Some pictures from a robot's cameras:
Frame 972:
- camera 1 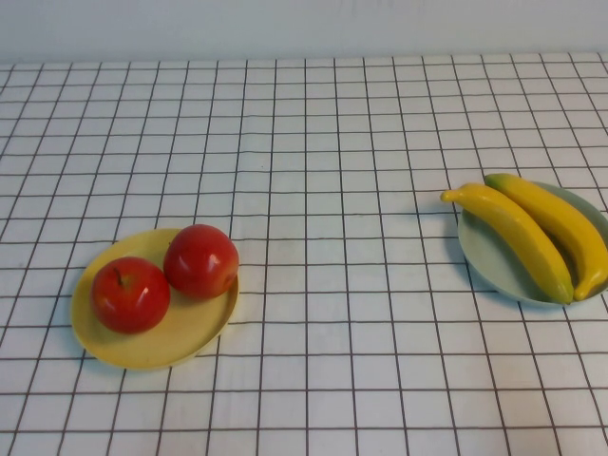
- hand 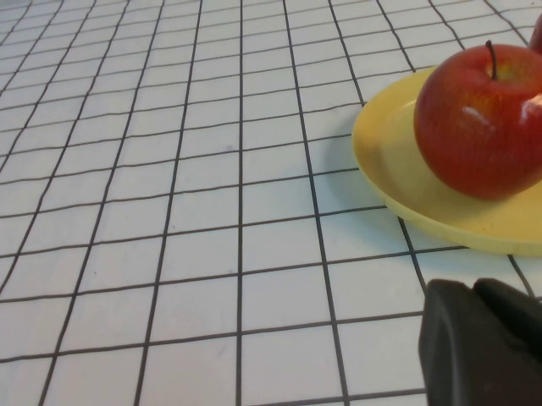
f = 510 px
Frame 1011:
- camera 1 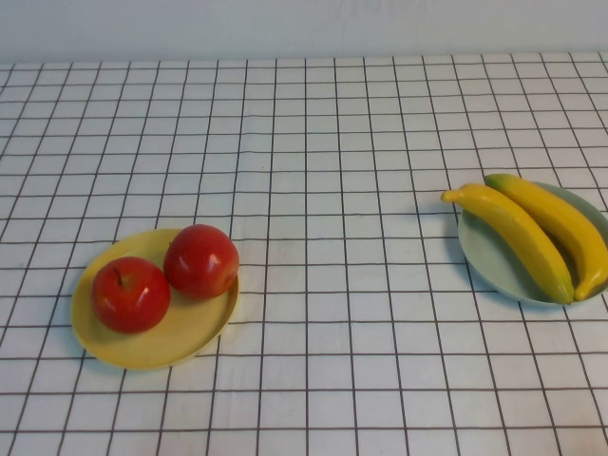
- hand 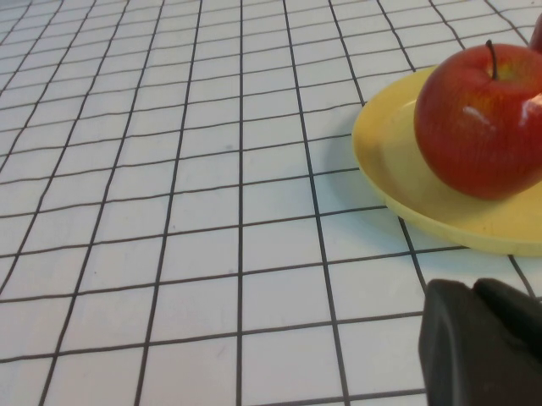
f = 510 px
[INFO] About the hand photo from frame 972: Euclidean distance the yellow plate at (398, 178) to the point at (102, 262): 195 mm
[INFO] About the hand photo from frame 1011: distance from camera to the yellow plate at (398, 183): 326 mm
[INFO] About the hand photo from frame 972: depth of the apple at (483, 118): 253 mm
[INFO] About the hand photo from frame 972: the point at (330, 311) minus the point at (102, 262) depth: -54 mm
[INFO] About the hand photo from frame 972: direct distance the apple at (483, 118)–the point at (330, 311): 123 mm
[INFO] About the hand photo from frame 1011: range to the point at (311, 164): 358 mm
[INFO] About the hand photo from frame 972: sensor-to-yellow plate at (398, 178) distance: 329 mm
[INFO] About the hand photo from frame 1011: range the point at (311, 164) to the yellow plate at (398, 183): 64 mm
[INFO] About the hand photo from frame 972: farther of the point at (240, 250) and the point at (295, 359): The point at (240, 250)
